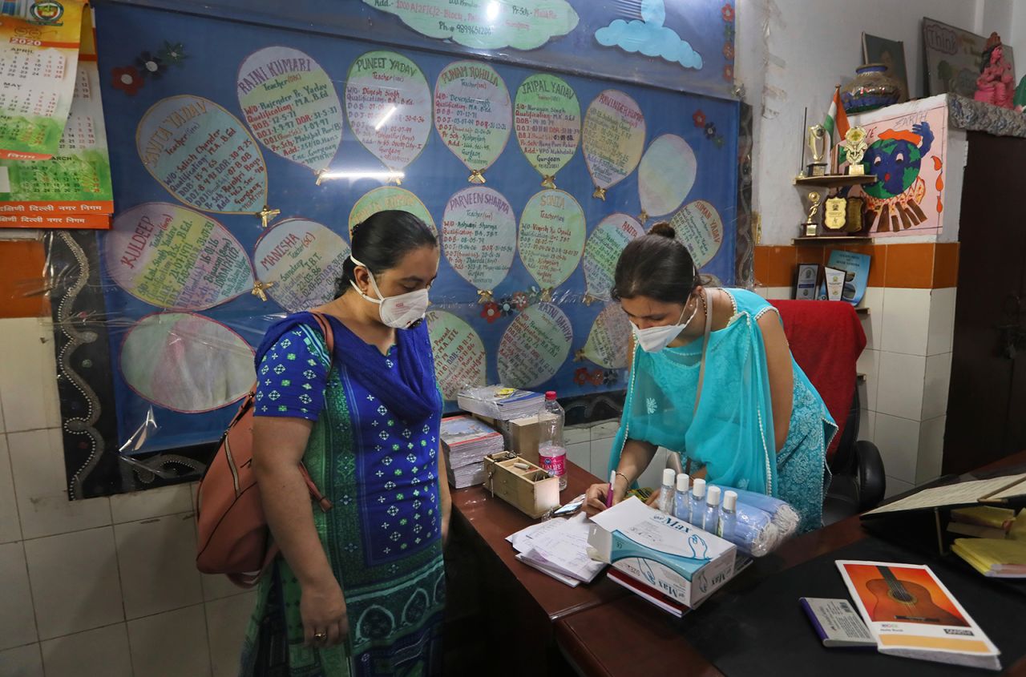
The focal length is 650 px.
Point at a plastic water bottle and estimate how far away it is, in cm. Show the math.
Location: (553, 440)
Opposite edges: (550, 390), (560, 490)
Size in the image = √((560 - 550)² + (490 - 390)²) = 100 px
Actual size ≈ 24.7 cm
Distance = focal length · actual size / size in the image = 650 · 24.7 / 100 = 160.6 cm
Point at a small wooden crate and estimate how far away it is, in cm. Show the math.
Location: (520, 483)
Opposite edges: (484, 461), (558, 505)
Size in the image = √((558 - 484)² + (505 - 461)²) = 86 px
Actual size ≈ 17.6 cm
Distance = focal length · actual size / size in the image = 650 · 17.6 / 86 = 133.0 cm
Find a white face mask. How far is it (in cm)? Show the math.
Location: (395, 304)
Opposite edges: (351, 280), (422, 318)
Size in the image = √((422 - 351)² + (318 - 280)²) = 81 px
Actual size ≈ 14.0 cm
Distance = focal length · actual size / size in the image = 650 · 14.0 / 81 = 112.3 cm
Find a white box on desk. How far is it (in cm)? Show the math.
Location: (662, 551)
Opposite edges: (592, 521), (729, 578)
Size in the image = √((729 - 592)² + (578 - 521)²) = 148 px
Actual size ≈ 22.1 cm
Distance = focal length · actual size / size in the image = 650 · 22.1 / 148 = 97.1 cm
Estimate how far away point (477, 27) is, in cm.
158.7
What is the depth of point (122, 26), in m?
1.263
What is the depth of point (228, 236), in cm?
139.3
